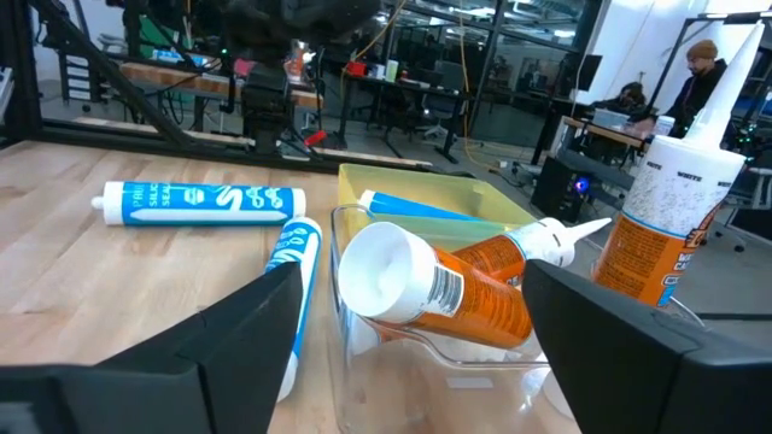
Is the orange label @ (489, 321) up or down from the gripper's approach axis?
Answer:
down
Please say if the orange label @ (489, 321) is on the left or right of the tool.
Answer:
right
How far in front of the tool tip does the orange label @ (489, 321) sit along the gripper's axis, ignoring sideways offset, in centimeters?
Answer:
9.4 centimeters
